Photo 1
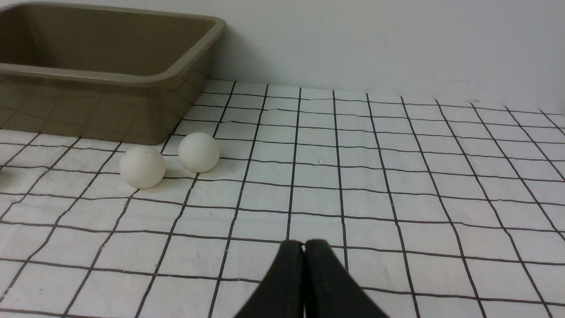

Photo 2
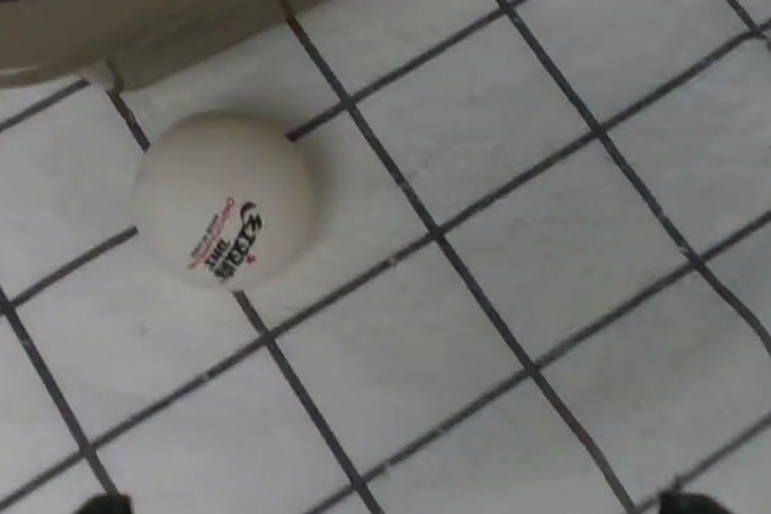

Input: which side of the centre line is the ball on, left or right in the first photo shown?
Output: left
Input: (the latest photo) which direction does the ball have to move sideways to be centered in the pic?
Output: right
